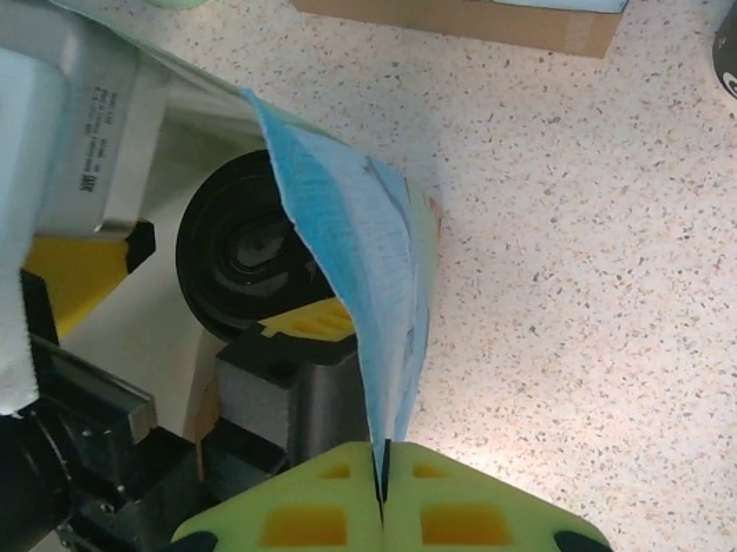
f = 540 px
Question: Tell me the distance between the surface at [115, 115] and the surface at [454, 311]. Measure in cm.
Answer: about 25.9 centimetres

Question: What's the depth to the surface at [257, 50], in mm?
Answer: about 380 millimetres

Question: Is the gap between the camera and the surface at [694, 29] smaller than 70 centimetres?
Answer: yes

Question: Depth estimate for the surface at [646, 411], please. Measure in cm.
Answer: about 31.6 centimetres

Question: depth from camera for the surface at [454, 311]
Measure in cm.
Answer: about 34.5 centimetres

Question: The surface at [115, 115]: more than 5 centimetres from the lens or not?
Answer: yes

